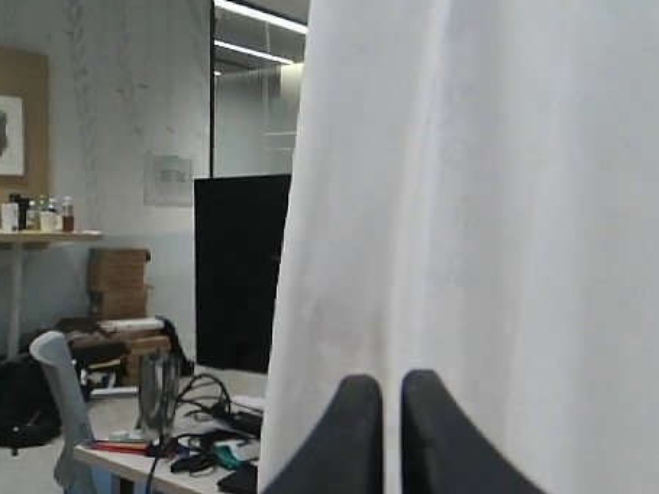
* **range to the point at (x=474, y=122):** 0.8 meters
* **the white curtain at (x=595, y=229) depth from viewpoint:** 0.8 meters
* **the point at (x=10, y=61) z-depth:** 4.4 meters
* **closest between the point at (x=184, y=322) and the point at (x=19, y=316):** the point at (x=19, y=316)
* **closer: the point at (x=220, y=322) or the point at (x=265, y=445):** the point at (x=265, y=445)
